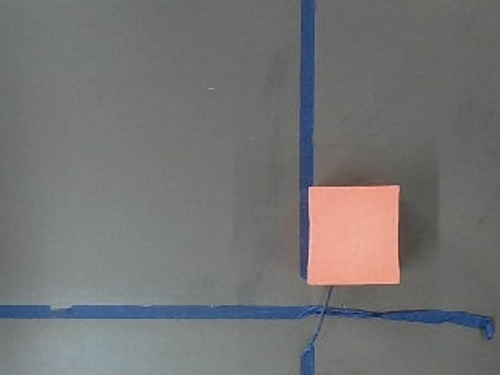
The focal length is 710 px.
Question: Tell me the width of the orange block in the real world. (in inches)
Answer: 2.2 inches

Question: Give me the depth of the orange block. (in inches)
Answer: 17.8 inches

